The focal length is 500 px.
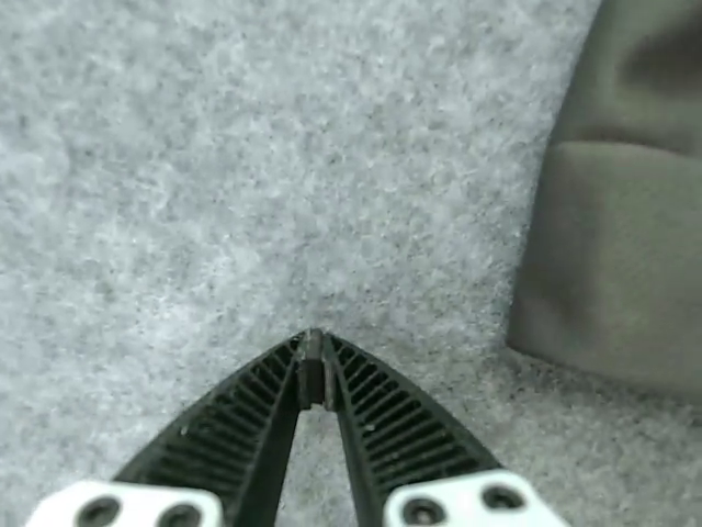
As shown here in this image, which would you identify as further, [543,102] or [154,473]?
[543,102]

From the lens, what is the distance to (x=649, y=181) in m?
0.102

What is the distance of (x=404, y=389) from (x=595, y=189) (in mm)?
57

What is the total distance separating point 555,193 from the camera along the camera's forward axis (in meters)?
0.108

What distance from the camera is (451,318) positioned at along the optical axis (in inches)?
4.71

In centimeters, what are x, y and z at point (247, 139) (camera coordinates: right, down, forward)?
(-2.0, -2.6, 11.0)

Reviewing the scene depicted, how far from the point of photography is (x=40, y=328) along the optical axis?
0.386ft

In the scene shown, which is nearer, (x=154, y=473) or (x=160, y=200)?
(x=154, y=473)

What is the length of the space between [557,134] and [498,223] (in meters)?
0.022

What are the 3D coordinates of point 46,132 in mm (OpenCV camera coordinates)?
(-63, -27, 108)

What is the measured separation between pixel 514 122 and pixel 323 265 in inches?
2.09

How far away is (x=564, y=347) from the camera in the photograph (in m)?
0.111

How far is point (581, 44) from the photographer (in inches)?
4.22

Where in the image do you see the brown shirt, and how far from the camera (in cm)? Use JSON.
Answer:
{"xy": [625, 253], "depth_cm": 10.4}

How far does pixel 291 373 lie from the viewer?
108 millimetres

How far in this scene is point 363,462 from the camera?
0.277 feet

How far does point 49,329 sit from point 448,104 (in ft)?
0.344
